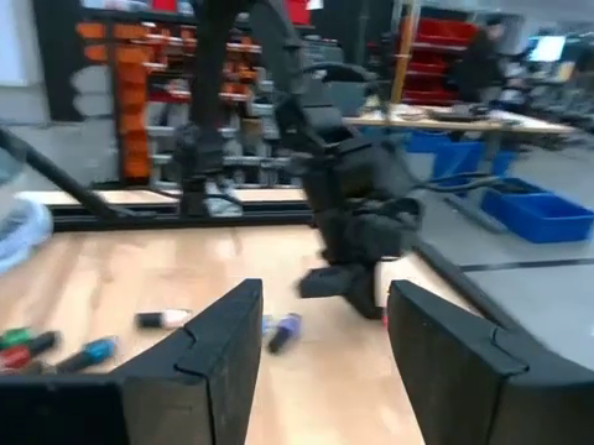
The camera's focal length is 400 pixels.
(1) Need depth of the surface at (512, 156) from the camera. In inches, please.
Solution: Approx. 134.7 inches
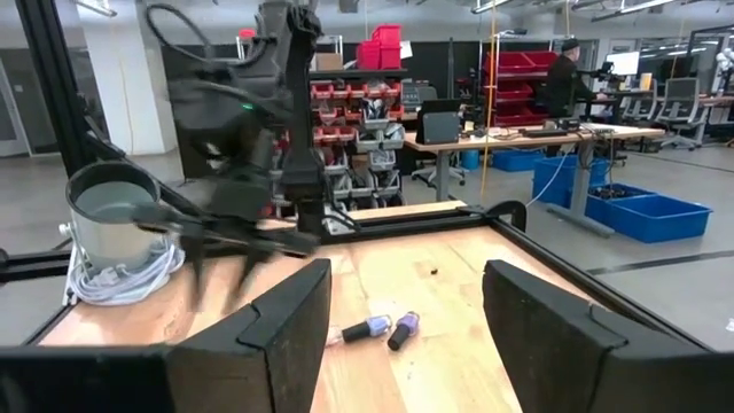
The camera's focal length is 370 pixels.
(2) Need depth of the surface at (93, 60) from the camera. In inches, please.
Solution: Approx. 172.4 inches
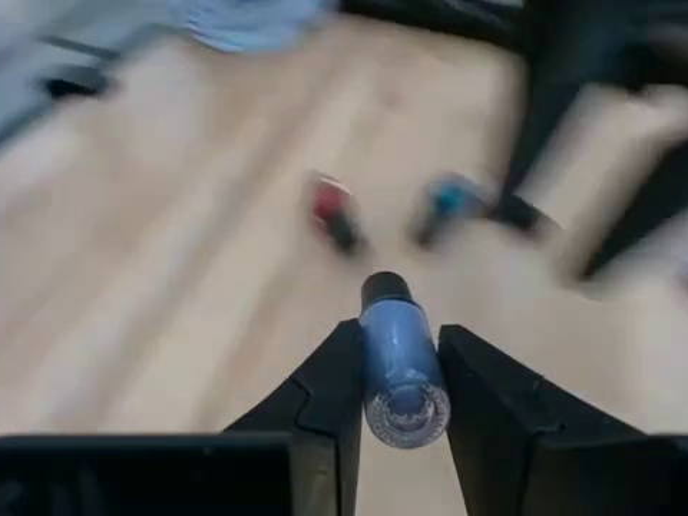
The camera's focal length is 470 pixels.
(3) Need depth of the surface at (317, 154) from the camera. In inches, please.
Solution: Approx. 13.2 inches
